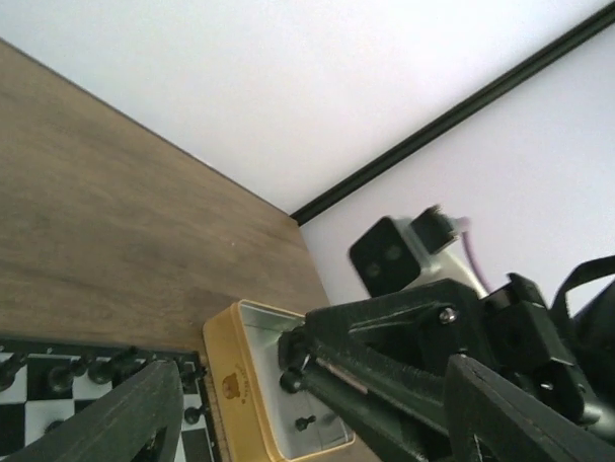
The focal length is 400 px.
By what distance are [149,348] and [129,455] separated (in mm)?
348

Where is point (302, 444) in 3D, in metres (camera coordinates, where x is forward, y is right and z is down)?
(0.507, -0.006, 0.277)

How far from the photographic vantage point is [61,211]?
0.390 metres

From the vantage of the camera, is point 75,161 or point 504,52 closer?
point 75,161

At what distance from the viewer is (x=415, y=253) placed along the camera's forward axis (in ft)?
0.717

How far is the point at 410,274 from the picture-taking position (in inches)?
8.65

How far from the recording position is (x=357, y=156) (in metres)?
0.920

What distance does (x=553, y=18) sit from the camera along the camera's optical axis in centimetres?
77.8

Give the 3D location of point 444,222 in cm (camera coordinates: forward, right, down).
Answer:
(22.1, 7.6, -0.5)

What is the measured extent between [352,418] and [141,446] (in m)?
0.100

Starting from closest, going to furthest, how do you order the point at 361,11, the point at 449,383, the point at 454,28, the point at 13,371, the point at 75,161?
the point at 449,383 < the point at 13,371 < the point at 75,161 < the point at 361,11 < the point at 454,28

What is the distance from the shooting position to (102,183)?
46.3 centimetres

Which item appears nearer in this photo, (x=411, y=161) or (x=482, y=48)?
(x=482, y=48)

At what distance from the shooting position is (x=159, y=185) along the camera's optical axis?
1.835 feet

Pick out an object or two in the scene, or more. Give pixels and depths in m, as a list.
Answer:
- tin (236,382): 0.421 m

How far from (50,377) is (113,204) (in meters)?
0.233

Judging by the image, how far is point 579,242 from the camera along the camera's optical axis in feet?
2.356

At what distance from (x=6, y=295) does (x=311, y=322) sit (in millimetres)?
281
